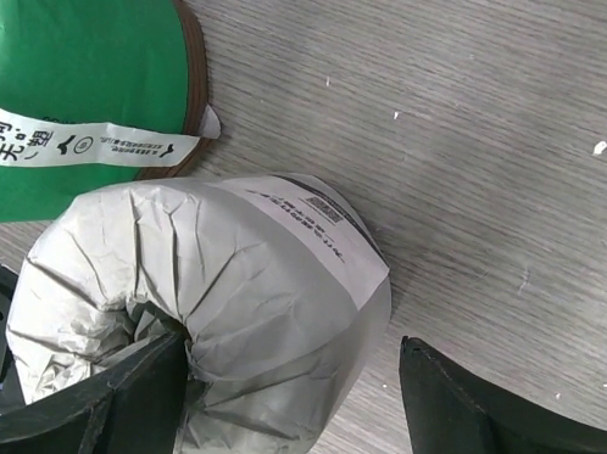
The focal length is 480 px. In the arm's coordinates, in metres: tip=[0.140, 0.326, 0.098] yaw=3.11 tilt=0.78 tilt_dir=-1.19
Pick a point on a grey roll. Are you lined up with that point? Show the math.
Grey roll: pixel (215, 353)
Where the gripper would land if lowered straight down: (292, 348)
Gap right in the image: about -0.008 m
Gap up in the image: about 0.007 m
Image right, in the arm's axes = (cos(yaw), sin(yaw)) = (cos(3.11), sin(3.11)) = (-1.000, 0.032)
Image up, in the arm's axes = (-sin(yaw), cos(yaw)) = (-0.032, -1.000)
Move = gap right * image right + gap up * image up = -0.008 * (-1.000, 0.032) + 0.007 * (-0.032, -1.000) = (0.008, -0.007) m
Target = tip + move = (0.140, 0.326) + (0.008, -0.007) = (0.148, 0.319) m
Distance to move = sqrt(0.008^2 + (-0.007)^2) = 0.011 m
Lined up (within 0.02 m)? 0.011 < 0.02, so yes
